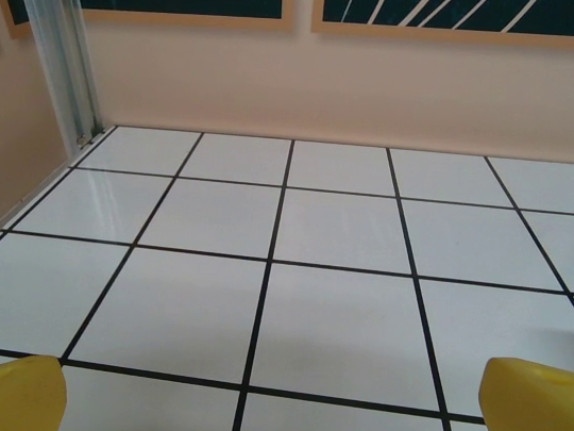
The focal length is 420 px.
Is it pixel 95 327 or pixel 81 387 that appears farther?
pixel 95 327

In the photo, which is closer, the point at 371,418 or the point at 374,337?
the point at 371,418

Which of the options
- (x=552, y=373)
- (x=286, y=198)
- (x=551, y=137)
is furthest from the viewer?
(x=551, y=137)

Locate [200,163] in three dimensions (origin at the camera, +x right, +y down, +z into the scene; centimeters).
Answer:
(-8.4, -5.0, 40.4)

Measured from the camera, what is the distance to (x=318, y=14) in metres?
0.426

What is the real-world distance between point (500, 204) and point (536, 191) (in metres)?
0.050

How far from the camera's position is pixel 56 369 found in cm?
8.8

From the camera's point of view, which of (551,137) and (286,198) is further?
(551,137)

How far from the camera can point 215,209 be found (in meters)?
0.342

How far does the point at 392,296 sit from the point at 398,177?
160 mm

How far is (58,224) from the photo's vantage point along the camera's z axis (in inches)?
12.36

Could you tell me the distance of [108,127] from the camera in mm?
512

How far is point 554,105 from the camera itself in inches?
17.73

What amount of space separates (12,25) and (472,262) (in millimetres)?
457

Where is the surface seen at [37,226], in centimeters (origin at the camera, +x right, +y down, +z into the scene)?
(-19.0, 0.8, 31.0)

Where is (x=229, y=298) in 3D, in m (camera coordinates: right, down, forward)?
(-0.036, 0.052, 0.262)

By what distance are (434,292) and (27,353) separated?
0.246 metres

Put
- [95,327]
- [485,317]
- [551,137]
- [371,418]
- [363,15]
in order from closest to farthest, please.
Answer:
[371,418], [95,327], [485,317], [363,15], [551,137]

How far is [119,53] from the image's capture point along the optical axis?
0.464 metres

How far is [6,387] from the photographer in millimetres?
72

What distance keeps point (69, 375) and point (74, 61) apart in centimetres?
37.3

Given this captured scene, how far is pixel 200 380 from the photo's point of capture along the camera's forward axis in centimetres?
21.3

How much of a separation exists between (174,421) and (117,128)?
0.359 m
